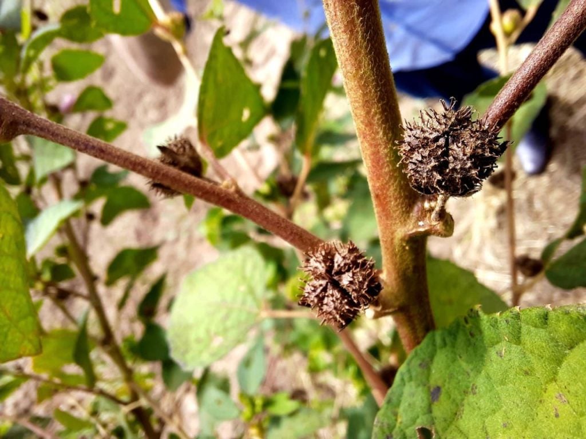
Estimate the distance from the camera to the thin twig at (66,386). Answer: 129 mm
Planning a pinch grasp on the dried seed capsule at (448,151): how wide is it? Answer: 11 mm
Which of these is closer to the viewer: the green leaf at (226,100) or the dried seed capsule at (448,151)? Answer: the dried seed capsule
